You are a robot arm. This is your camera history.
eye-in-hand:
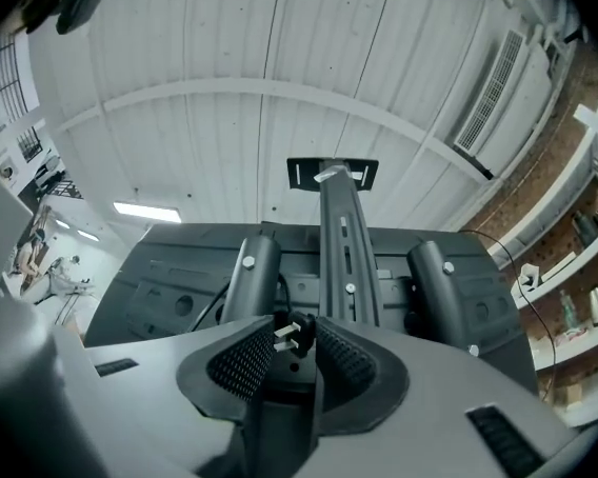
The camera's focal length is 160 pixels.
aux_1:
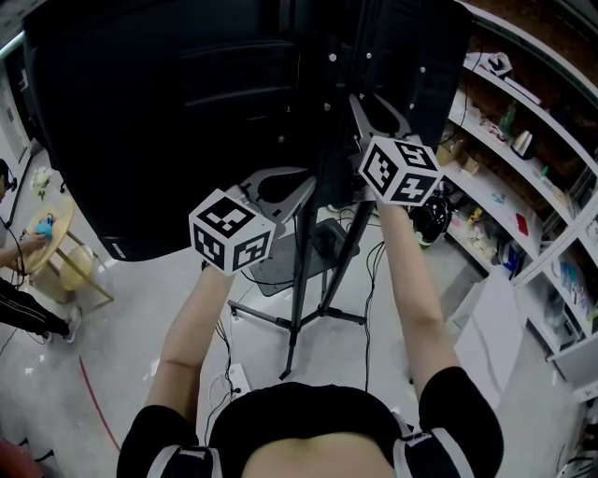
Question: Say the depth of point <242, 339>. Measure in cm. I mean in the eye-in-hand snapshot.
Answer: 6.8

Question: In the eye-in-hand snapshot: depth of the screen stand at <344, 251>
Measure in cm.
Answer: 22.2

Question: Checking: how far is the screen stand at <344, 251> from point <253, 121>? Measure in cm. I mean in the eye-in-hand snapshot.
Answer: 147.0

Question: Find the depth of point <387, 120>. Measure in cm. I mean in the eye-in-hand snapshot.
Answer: 98.4

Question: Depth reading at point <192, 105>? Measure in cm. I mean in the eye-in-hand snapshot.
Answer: 100.1

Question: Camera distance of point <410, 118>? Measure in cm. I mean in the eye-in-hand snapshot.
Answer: 104.1

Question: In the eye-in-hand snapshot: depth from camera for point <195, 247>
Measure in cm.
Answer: 37.5

